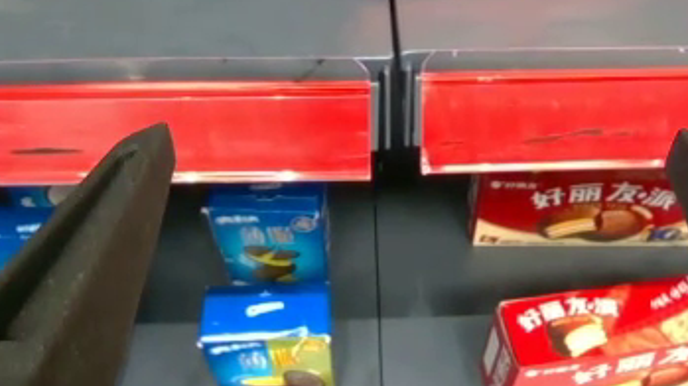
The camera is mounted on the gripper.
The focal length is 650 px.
Input: Check whether the spot at pixel (58, 241) lies at a greater depth than the spot at pixel (588, 65). (yes/no)
Output: No.
Input: Check whether the spot at pixel (523, 95) lies at a greater depth than the spot at pixel (387, 193). (yes/no)
Output: No.
Input: Check whether the spot at pixel (292, 329) lies at a greater depth than the spot at pixel (119, 253). (yes/no)
Output: Yes.
Input: What's the depth of the spot at pixel (460, 64) in this frame? A rough figure will do.
Output: 25 centimetres.
